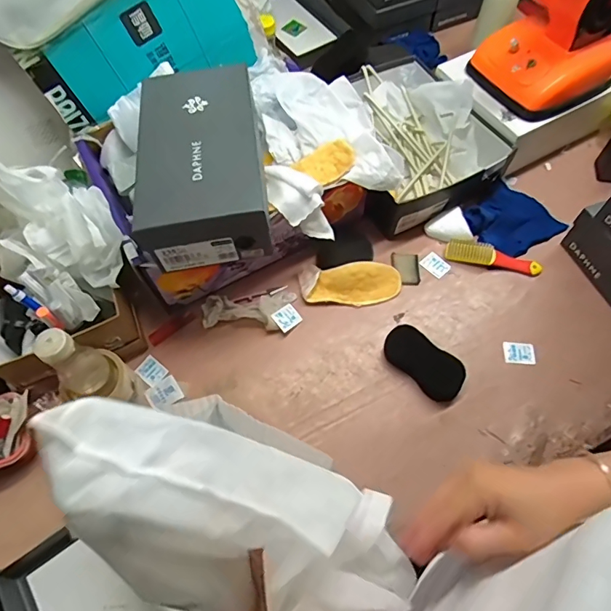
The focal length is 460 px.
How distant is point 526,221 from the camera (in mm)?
807

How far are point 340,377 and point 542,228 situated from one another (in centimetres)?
45.2

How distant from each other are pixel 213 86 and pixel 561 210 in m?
0.708

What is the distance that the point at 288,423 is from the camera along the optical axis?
683mm

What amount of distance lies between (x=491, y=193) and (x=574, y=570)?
0.711 metres

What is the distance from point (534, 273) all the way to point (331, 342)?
1.201 ft

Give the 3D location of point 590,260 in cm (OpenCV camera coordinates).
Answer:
(46.8, -7.5, 75.1)

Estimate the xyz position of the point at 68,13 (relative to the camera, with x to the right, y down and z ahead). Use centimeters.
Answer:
(-33.2, -40.9, 64.0)

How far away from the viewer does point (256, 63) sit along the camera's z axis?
80.1cm

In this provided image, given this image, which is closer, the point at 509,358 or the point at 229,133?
the point at 229,133

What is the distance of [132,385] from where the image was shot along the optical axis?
25.78 inches

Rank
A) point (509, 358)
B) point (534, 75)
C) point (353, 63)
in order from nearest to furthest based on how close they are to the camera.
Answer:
point (509, 358) < point (534, 75) < point (353, 63)

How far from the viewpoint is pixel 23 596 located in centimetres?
56.4

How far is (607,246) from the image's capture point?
70.7 centimetres

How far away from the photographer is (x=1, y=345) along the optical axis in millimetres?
669

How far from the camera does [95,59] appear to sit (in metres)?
0.695

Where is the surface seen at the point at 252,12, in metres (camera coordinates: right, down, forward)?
(-0.088, -0.484, 0.755)

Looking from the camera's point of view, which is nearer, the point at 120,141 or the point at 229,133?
the point at 229,133

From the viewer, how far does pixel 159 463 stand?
0.286 metres

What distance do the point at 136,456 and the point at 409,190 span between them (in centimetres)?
70.9

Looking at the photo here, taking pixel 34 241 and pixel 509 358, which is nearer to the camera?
pixel 34 241

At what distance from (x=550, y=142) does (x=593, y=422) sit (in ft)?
1.768

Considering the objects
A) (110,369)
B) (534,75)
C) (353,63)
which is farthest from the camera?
(353,63)
